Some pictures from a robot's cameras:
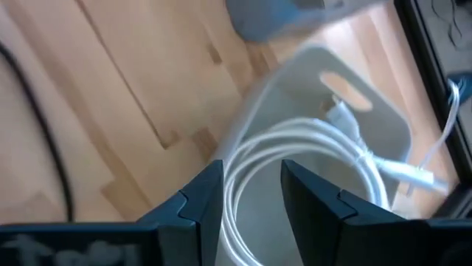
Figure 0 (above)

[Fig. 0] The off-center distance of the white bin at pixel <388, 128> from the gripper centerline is 12.7 cm to the right.
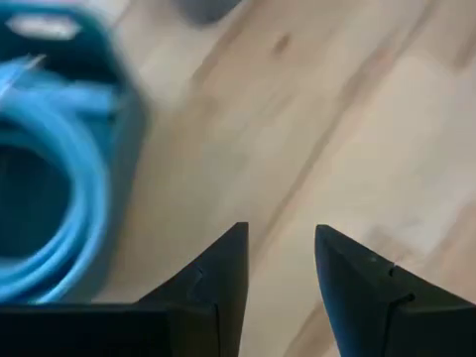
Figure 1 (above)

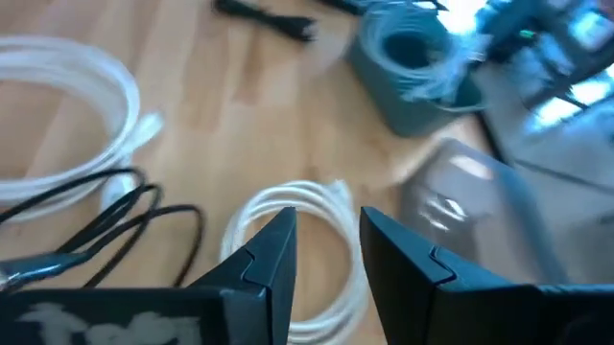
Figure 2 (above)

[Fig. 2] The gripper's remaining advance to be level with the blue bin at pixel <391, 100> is 33.0 cm.
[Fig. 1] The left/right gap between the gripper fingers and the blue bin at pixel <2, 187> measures 18.7 cm to the left.
